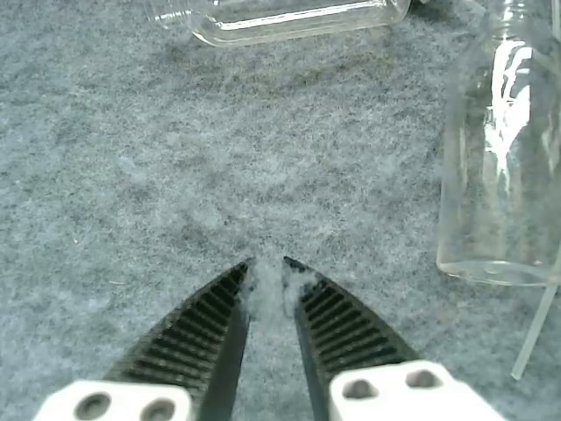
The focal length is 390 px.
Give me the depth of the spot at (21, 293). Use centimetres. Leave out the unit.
16.1
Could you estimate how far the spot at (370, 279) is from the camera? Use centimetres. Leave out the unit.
15.6
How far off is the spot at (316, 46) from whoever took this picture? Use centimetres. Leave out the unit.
18.8
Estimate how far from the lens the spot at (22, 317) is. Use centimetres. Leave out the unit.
15.8
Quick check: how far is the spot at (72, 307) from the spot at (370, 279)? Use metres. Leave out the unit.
0.119
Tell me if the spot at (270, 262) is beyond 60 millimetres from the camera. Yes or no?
Yes.
